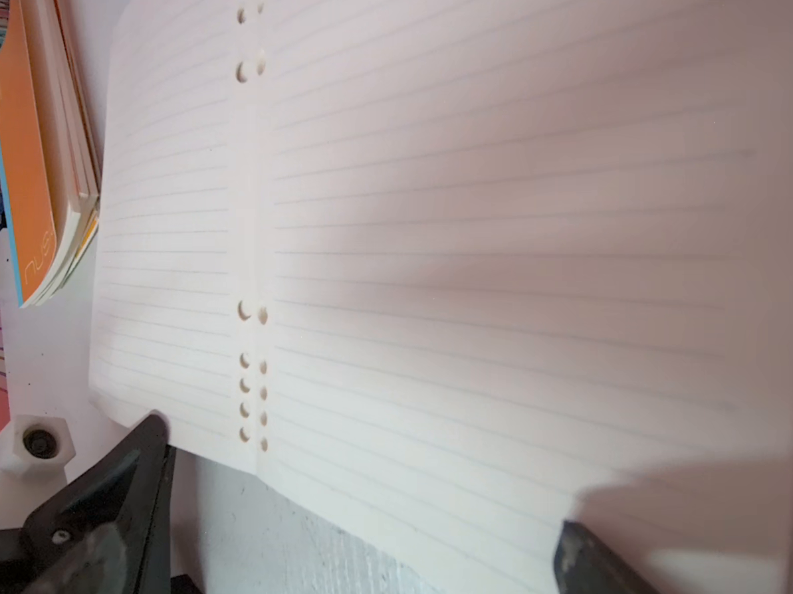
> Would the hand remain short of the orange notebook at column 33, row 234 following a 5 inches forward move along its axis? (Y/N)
Y.
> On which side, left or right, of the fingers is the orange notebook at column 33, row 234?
Left.
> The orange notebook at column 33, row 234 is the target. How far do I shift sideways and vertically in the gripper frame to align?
Left 9.5 inches; down 1.0 inches.
